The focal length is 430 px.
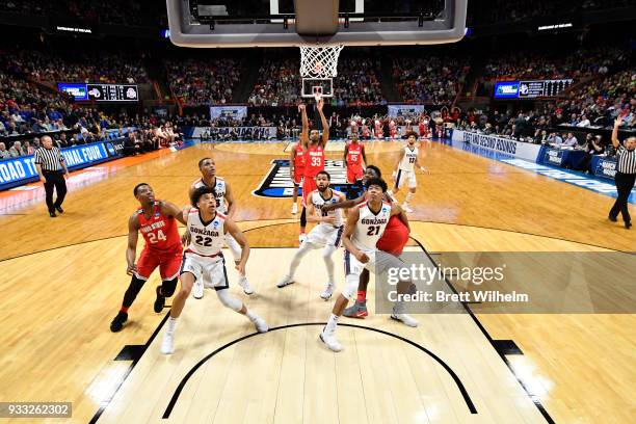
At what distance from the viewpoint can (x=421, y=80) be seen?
116ft

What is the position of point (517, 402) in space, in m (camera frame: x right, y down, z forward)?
(1.81, 1.74, 3.89)

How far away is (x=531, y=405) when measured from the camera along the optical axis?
3852mm

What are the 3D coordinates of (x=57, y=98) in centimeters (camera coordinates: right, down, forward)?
(-1532, -670, 2517)

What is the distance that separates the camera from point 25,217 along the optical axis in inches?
401

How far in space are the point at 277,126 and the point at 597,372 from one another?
27562 mm

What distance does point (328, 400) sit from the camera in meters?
3.92

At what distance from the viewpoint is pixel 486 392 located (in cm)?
403

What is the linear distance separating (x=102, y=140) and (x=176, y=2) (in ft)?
52.3

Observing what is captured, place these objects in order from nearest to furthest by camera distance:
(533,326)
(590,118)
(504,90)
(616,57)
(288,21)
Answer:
(533,326) < (288,21) < (590,118) < (616,57) < (504,90)

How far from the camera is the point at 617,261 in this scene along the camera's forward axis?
286 inches

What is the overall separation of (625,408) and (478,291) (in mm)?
2492

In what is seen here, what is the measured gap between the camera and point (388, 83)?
35.4 meters

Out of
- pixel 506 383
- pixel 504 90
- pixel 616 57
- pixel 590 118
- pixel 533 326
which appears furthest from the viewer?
pixel 504 90

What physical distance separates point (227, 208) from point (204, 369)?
271 centimetres

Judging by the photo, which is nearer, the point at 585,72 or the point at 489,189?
the point at 489,189

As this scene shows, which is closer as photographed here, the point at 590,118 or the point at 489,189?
the point at 489,189

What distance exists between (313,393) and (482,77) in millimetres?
34872

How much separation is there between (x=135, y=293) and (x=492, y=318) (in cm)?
447

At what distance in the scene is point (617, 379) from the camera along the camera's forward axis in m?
4.22

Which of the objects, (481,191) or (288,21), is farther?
(481,191)

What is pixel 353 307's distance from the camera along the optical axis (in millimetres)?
5500

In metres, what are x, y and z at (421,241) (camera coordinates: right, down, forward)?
(1.99, 0.57, 8.22)
